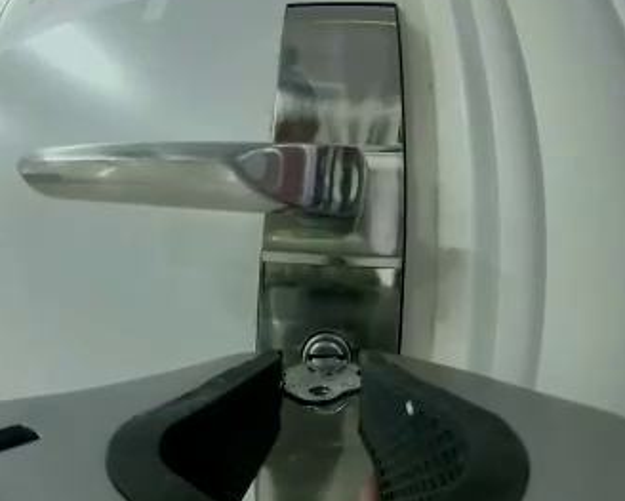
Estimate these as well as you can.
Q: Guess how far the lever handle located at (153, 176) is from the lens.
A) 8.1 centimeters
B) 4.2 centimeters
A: A
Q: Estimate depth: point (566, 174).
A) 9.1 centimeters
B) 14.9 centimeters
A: A
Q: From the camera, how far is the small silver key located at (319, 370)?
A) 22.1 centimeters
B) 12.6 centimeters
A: B
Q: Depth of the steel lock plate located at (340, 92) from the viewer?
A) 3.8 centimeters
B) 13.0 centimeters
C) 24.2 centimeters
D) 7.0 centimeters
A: B
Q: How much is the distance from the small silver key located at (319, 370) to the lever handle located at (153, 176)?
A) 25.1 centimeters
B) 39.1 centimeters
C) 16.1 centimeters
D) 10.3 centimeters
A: D
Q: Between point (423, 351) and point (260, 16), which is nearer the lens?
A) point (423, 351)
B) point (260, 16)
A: A
